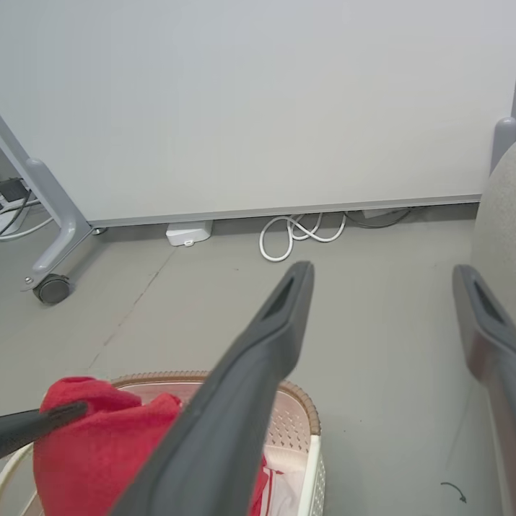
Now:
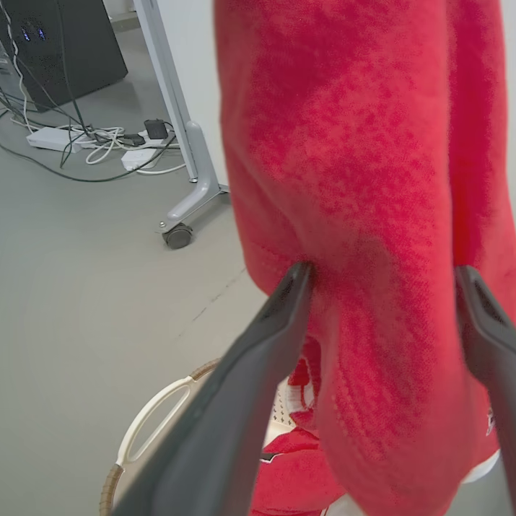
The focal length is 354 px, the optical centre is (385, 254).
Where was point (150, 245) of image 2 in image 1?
[23, 305]
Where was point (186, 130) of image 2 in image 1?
[29, 170]
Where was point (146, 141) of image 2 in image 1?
[3, 206]
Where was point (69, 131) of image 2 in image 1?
out of view
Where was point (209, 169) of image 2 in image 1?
[69, 206]
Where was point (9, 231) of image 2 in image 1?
out of view
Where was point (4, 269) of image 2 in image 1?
out of view
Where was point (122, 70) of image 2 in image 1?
out of view
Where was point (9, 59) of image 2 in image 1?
out of view
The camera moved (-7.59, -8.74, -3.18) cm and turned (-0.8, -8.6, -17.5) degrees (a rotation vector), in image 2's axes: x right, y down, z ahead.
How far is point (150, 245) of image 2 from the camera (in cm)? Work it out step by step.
In image 1: (23, 305)
Lens distortion: too large to triangulate
Estimated depth ≈ 84.1 cm
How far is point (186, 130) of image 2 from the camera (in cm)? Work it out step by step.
In image 1: (29, 170)
Lens distortion: too large to triangulate
Estimated depth ≈ 81.6 cm
